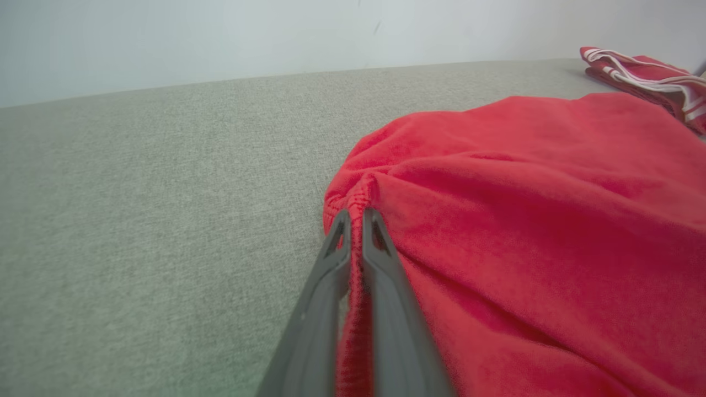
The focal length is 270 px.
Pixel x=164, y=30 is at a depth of 0.329 metres.
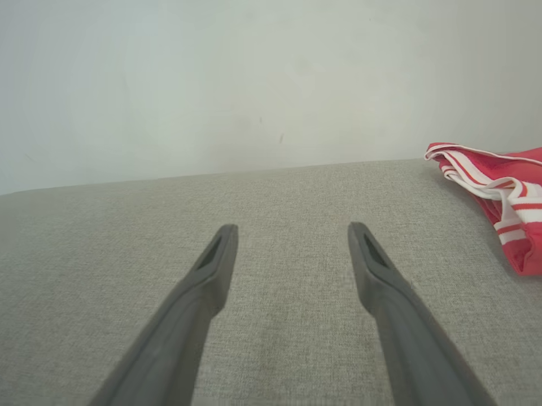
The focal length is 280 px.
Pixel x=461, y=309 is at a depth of 0.143 metres.
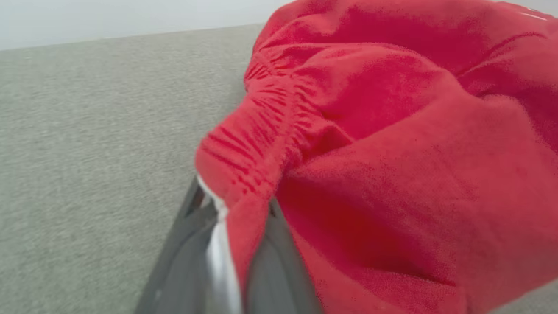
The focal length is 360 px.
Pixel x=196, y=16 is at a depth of 0.493 metres.
